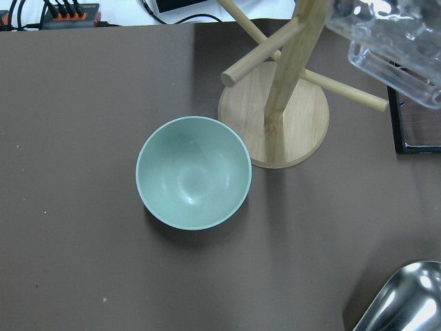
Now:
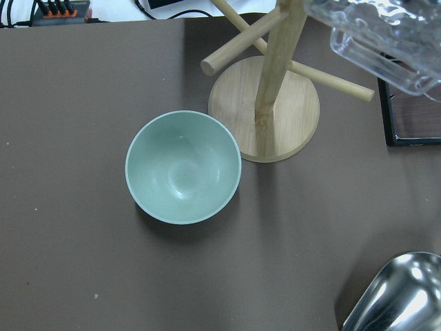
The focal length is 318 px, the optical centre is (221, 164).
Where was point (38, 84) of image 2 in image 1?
[48, 87]
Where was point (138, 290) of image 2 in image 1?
[147, 295]
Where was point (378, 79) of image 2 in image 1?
[390, 88]
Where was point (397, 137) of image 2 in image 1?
[406, 145]
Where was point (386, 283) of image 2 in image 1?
[395, 291]
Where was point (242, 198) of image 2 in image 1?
[250, 203]
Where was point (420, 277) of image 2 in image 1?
[429, 286]
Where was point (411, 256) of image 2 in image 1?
[420, 264]
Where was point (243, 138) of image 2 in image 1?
[253, 144]
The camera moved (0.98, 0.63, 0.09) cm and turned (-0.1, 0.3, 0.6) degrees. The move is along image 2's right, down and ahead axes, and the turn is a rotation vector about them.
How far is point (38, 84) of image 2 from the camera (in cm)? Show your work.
In image 1: (48, 87)
Lens distortion: small
With the camera's turn undone = (48, 87) rotated by (0.1, -0.3, -0.6) degrees = (45, 88)
Disparity in x = 45 − 38 = 7 px, too small to triangulate
Estimated depth ≈ 45.3 cm
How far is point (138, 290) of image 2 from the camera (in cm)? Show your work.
In image 1: (147, 295)
Lens distortion: small
With the camera's turn undone = (147, 295) rotated by (0.1, -0.3, -0.6) degrees = (147, 295)
Disparity in x = 147 − 138 = 9 px, too small to triangulate
Estimated depth ≈ 39.5 cm
